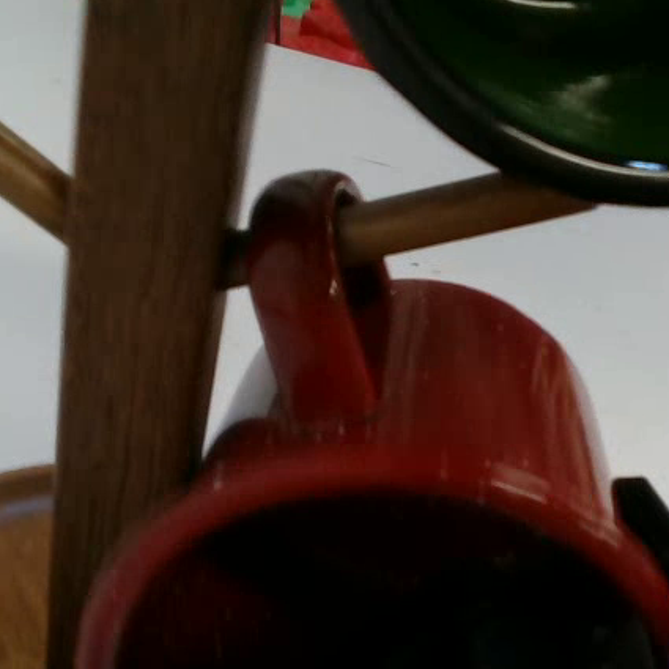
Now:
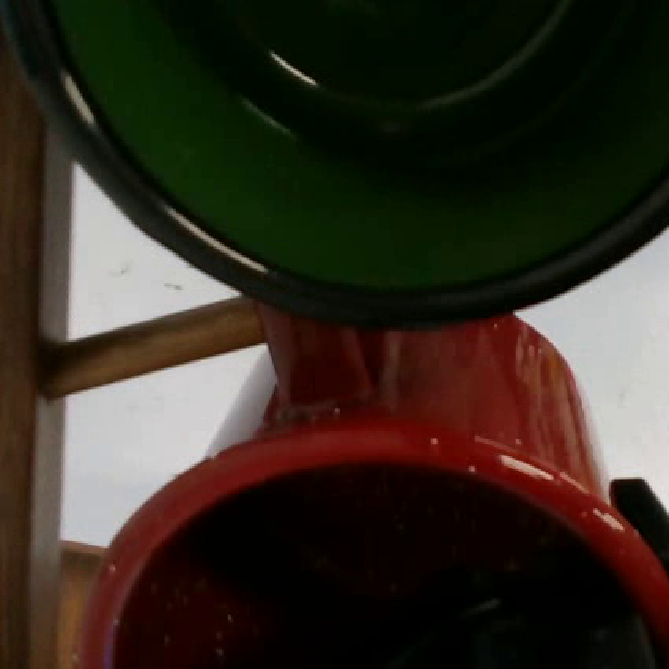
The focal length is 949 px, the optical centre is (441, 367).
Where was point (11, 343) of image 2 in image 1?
[199, 222]
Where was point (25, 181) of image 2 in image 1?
[239, 33]
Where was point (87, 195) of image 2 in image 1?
hidden
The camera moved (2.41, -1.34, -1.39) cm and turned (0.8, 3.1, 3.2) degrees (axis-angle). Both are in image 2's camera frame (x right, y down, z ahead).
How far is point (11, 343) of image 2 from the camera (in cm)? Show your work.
In image 1: (199, 222)
Lens distortion: small
Without the rotation = (199, 222) rotated by (-0.8, -3.1, -3.2) degrees = (137, 249)
Disparity in x = 137 − 11 = 126 px
Pixels from centre = 137 − 441 = -304 px
Depth = (focal length × move right − pixels from centre × move ahead) ÷ disparity = (949 × 2.41 − (-304) × (-1.39)) ÷ 126 = (2287.09 − 422.56) ÷ 126 = 1864.53 ÷ 126 = 14.8 cm
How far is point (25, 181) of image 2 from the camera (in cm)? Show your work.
In image 1: (239, 33)
Lens distortion: small
Without the rotation = (239, 33) rotated by (-0.8, -3.1, -3.2) degrees = (168, 57)
Disparity in x = 168 − 25 = 143 px
Pixels from centre = 168 − 441 = -273 px
Depth = (focal length × move right − pixels from centre × move ahead) ÷ disparity = (949 × 2.41 − (-273) × (-1.39)) ÷ 143 = (2287.09 − 379.47) ÷ 143 = 1907.62 ÷ 143 = 13.3 cm
